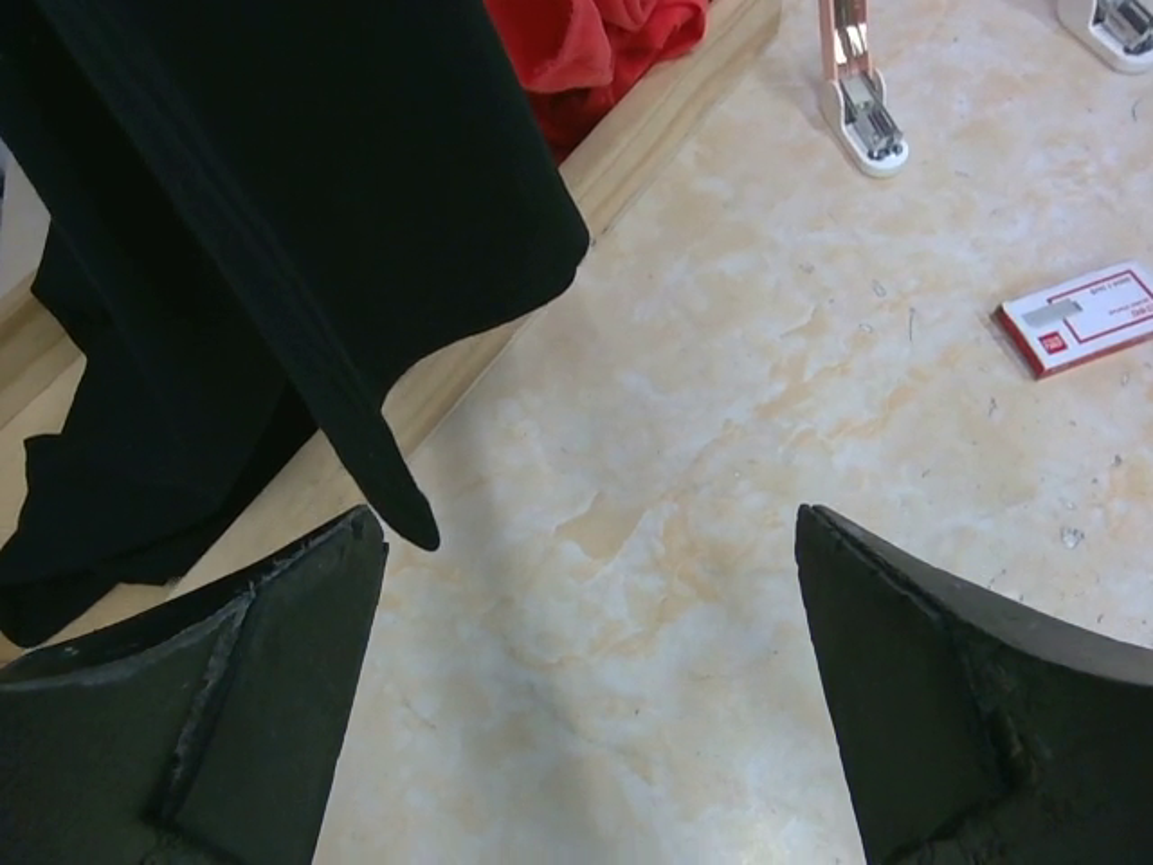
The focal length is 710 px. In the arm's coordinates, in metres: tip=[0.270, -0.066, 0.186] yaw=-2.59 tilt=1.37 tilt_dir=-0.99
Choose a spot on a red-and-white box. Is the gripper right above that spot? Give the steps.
Red-and-white box: pixel (1090, 316)
Going straight down, the gripper lands at: (661, 668)
Offset right in the image: about 0.207 m
Offset up in the image: about 0.147 m
Image right, in the arm's axes = (cos(yaw), sin(yaw)) = (cos(-2.59), sin(-2.59)) = (-0.852, -0.524)
Image up, in the arm's axes = (-sin(yaw), cos(yaw)) = (0.524, -0.852)
Move = offset right * image right + offset up * image up = 0.207 * (-0.852, -0.524) + 0.147 * (0.524, -0.852) = (-0.099, -0.234) m
Goal = tip + move = (0.270, -0.066) + (-0.099, -0.234) = (0.171, -0.300) m
Length of the move = sqrt((-0.099)^2 + (-0.234)^2) = 0.254 m
Lined up (within 0.02 m)? 0.254 >= 0.02, so no
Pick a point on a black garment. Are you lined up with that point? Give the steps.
Black garment: pixel (301, 197)
Going straight down, the gripper lands at: (661, 668)
Offset right in the image: about -0.075 m
Offset up in the image: about 0.091 m
Image right, in the arm's axes = (cos(yaw), sin(yaw)) = (cos(-2.59), sin(-2.59)) = (-0.852, -0.524)
Image up, in the arm's axes = (-sin(yaw), cos(yaw)) = (0.524, -0.852)
Move = offset right * image right + offset up * image up = -0.075 * (-0.852, -0.524) + 0.091 * (0.524, -0.852) = (0.112, -0.038) m
Goal = tip + move = (0.270, -0.066) + (0.112, -0.038) = (0.382, -0.104) m
Length of the move = sqrt(0.112^2 + (-0.038)^2) = 0.118 m
Lined up (within 0.02 m)? 0.118 >= 0.02, so no
